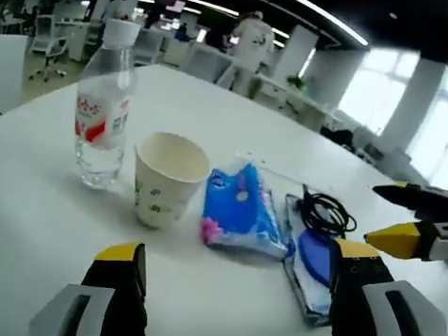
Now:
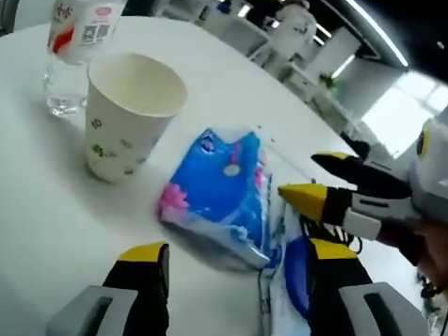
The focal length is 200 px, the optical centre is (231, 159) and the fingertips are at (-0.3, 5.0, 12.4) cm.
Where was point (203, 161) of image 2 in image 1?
[220, 195]
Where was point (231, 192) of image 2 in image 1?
[247, 211]
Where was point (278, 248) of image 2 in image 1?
[290, 241]
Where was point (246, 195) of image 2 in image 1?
[258, 211]
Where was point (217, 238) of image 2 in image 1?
[248, 245]
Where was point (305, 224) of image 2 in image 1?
[306, 220]
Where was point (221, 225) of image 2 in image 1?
[250, 235]
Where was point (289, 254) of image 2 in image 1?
[301, 244]
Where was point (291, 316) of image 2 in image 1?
[315, 287]
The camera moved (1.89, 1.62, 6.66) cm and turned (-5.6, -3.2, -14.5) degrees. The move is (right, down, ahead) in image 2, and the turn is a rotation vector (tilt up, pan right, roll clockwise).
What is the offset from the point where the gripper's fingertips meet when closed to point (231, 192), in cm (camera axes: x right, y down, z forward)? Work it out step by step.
Same point in image 1: (247, 211)
Lens distortion: small
Corrected for the turn = (247, 211) rotated by (5.6, 3.2, 14.5) degrees = (247, 195)
Parallax in x = 247 − 231 = 16 px
Pixels from centre = 247 − 231 = 16 px
Depth = (focal length × move right − pixels from centre × move ahead) ÷ parallax = (200 × 1.89 − 16 × 6.66) ÷ 16 = (378 − 106.56) ÷ 16 = 271.44 ÷ 16 = 17.0 cm
Right of the camera = (x − centre x) × depth ÷ focal length = (231 − 231) × 17.0 ÷ 200 = 0.0 cm
Down from the camera = (y − centre y) × depth ÷ focal length = (192 − 159) × 17.0 ÷ 200 = 2.8 cm
From the fingertips = (right, down, depth) − fingertips = (0.0, 2.8, 17.0) − (-0.3, 5.0, 12.4) = (0.3, -2.2, 4.6) cm
Between the fingers? no
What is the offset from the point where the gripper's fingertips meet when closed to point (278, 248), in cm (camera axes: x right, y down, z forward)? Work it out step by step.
Same point in image 1: (290, 241)
Lens distortion: too large to triangulate
Depth ≈ 16.6 cm
Right of the camera ≈ 4.2 cm
Down from the camera ≈ 8.1 cm
From the fingertips = (right, down, depth) − fingertips = (4.2, 8.1, 16.6) − (-0.3, 5.0, 12.4) = (4.5, 3.1, 4.2) cm
Between the fingers? no
